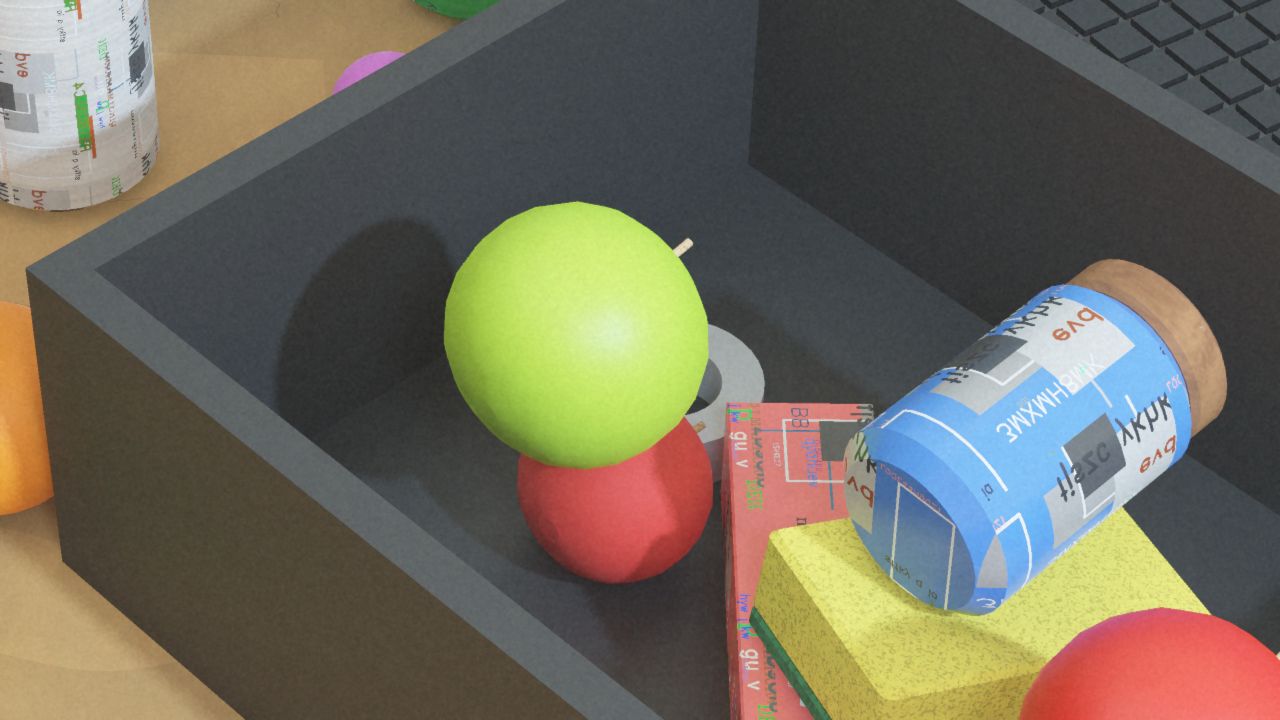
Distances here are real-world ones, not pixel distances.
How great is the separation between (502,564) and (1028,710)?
24.6cm

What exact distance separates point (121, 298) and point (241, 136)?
24.7 cm

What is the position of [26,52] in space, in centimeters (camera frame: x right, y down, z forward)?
(-19.8, -9.9, 109.6)

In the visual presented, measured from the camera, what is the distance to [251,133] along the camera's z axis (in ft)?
3.88

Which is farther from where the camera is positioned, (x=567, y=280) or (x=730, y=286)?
(x=730, y=286)

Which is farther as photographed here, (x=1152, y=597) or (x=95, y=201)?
(x=95, y=201)

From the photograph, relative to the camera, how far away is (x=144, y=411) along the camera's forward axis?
94.0 cm

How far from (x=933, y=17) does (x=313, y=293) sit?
213 millimetres

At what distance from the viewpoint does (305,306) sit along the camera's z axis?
1033mm

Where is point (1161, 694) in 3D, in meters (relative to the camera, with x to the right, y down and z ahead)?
(0.124, 0.079, 0.806)

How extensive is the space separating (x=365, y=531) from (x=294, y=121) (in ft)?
0.56

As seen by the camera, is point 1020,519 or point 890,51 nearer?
point 1020,519

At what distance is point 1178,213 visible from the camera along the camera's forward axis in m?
1.03

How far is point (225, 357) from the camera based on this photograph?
1.02 meters

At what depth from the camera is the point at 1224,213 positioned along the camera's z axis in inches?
39.85

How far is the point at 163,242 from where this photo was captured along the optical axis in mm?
968

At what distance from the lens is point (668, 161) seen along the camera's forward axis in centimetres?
113.8
